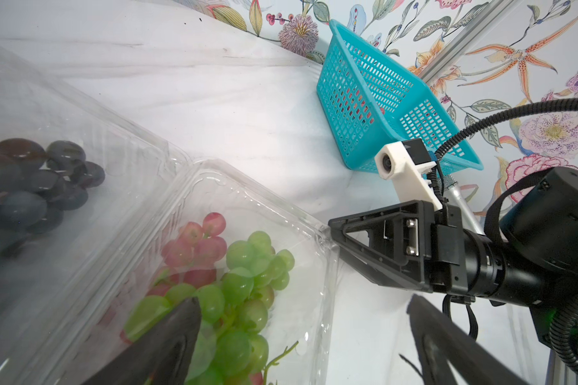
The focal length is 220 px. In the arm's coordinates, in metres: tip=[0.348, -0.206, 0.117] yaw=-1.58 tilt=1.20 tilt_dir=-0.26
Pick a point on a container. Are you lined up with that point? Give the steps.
Container: at (298, 326)
Where the gripper would land if it went straight down: (258, 325)
Offset right in the picture ≈ 0.060 m
Offset up in the picture ≈ 0.008 m
Picture right, in the arm's axes = (cos(yaw), sin(yaw)) = (cos(-1.58), sin(-1.58)) = (-0.009, -1.000)
Picture up, in the arm's axes = (-sin(yaw), cos(yaw)) = (1.000, -0.009)
Move = offset right × picture right + offset up × picture up = 0.060 × (-0.009, -1.000) + 0.008 × (1.000, -0.009) = (0.007, -0.060) m
Target = tip + move = (0.348, -0.206) + (0.007, -0.060) = (0.355, -0.266) m
Length of the move = √(0.007² + (-0.060)²) = 0.060 m
Lined up (within 0.02 m)? 0.060 ≥ 0.02, so no
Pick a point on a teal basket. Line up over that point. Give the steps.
Teal basket: at (354, 83)
Where the gripper would land if it went straight down: (258, 325)
Offset right in the picture ≈ 0.092 m
Offset up in the picture ≈ 0.289 m
Picture right, in the arm's axes = (cos(yaw), sin(yaw)) = (cos(-1.58), sin(-1.58)) = (-0.009, -1.000)
Picture up, in the arm's axes = (-sin(yaw), cos(yaw)) = (1.000, -0.009)
Move = offset right × picture right + offset up × picture up = 0.092 × (-0.009, -1.000) + 0.289 × (1.000, -0.009) = (0.288, -0.095) m
Target = tip + move = (0.348, -0.206) + (0.288, -0.095) = (0.636, -0.301) m
Length of the move = √(0.288² + (-0.095)²) = 0.303 m
Lined up to begin with (within 0.02 m)? 0.303 ≥ 0.02, so no
